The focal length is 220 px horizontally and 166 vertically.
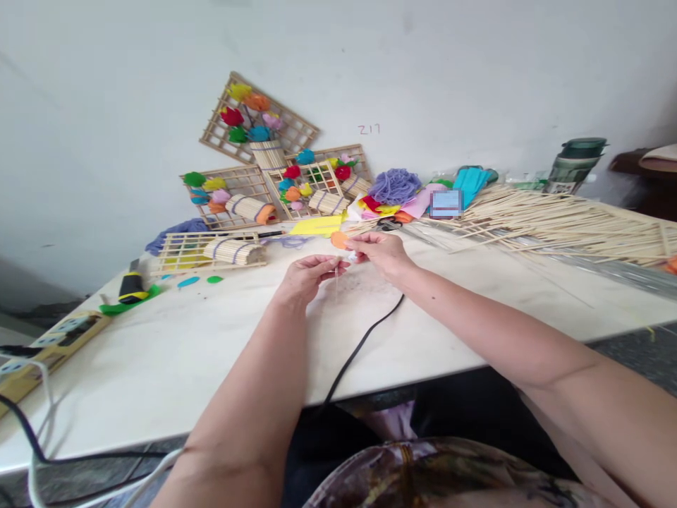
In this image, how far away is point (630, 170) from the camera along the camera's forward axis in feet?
2.371

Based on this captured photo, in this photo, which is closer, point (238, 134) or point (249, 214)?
point (238, 134)

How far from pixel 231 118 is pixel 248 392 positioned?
0.688 meters

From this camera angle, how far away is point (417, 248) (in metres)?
0.451

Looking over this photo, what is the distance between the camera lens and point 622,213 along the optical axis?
0.391 meters

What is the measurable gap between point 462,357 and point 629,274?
0.315 metres

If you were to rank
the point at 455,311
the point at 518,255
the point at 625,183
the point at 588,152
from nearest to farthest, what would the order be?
the point at 455,311 < the point at 518,255 < the point at 588,152 < the point at 625,183

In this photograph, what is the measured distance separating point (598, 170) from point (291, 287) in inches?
48.21

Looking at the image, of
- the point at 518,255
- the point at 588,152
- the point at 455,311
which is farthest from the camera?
the point at 588,152

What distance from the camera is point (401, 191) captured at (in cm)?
55.4

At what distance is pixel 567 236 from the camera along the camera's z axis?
363 mm

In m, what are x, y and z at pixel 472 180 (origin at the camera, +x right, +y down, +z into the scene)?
(0.388, -0.285, 0.590)

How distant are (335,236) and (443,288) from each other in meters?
0.183

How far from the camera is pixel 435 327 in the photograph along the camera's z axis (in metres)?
0.293

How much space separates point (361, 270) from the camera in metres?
0.429

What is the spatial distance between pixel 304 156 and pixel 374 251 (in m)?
0.477

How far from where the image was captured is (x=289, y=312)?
31.0 centimetres

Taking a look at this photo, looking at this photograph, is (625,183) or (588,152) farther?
(625,183)

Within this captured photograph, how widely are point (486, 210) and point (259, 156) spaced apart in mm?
614

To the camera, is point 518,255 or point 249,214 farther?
point 249,214

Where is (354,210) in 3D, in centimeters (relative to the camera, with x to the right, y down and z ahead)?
(4.5, -15.6, 58.5)

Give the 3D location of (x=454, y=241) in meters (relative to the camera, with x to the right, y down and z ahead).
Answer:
(0.251, -0.037, 0.445)

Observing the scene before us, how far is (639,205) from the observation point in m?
0.914
